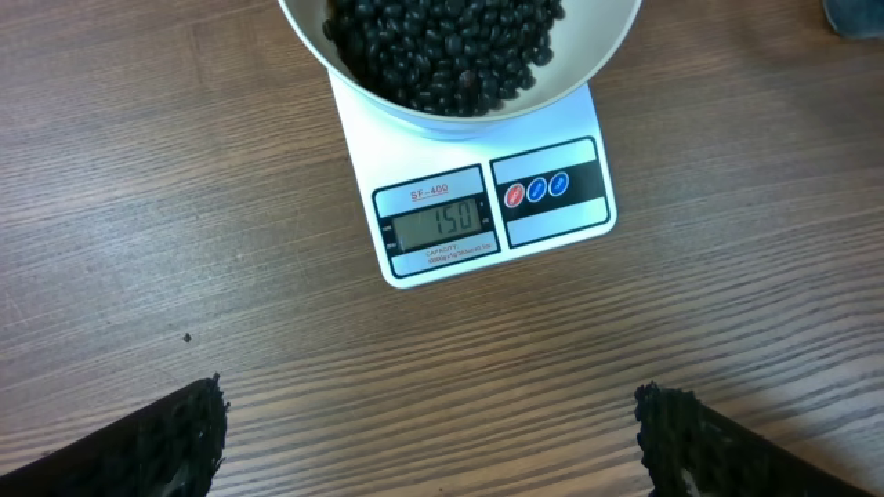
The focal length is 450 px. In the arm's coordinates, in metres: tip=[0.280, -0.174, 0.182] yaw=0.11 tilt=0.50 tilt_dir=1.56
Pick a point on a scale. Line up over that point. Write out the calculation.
Scale: at (554, 220)
Where the gripper would land: (422, 313)
Offset right in the picture ≈ 0.081 m
Offset up in the picture ≈ 0.059 m
Picture right, in the arm's axes = (cos(yaw), sin(yaw)) = (cos(0.11), sin(0.11)) = (0.994, 0.110)
Picture up, in the arm's axes = (-sin(yaw), cos(yaw)) = (-0.110, 0.994)
Move = offset right × picture right + offset up × picture up = 0.081 × (0.994, 0.110) + 0.059 × (-0.110, 0.994) = (0.074, 0.068) m
Target = tip + move = (0.280, -0.174) + (0.074, 0.068) = (0.354, -0.106) m
Distance to move = √(0.074² + 0.068²) = 0.100 m
Already lined up (within 0.02 m)? 0.100 ≥ 0.02, so no
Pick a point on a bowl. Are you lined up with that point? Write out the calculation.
Bowl: at (456, 123)
Where the gripper would land: (422, 313)
Offset right in the picture ≈ 0.011 m
Offset up in the picture ≈ 0.091 m
Picture right, in the arm's axes = (cos(yaw), sin(yaw)) = (cos(0.11), sin(0.11)) = (0.994, 0.110)
Picture up, in the arm's axes = (-sin(yaw), cos(yaw)) = (-0.110, 0.994)
Move = offset right × picture right + offset up × picture up = 0.011 × (0.994, 0.110) + 0.091 × (-0.110, 0.994) = (0.001, 0.092) m
Target = tip + move = (0.280, -0.174) + (0.001, 0.092) = (0.281, -0.082) m
Distance to move = √(0.001² + 0.092²) = 0.092 m
Lined up (within 0.02 m)? 0.092 ≥ 0.02, so no
